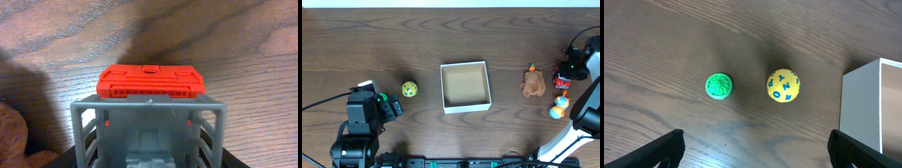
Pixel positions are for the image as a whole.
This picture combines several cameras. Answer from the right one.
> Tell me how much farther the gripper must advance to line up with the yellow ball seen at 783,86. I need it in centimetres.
17.0 cm
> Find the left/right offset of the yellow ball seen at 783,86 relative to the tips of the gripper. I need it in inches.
Right by 2.1 in
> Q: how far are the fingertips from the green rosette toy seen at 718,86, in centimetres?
21.1 cm
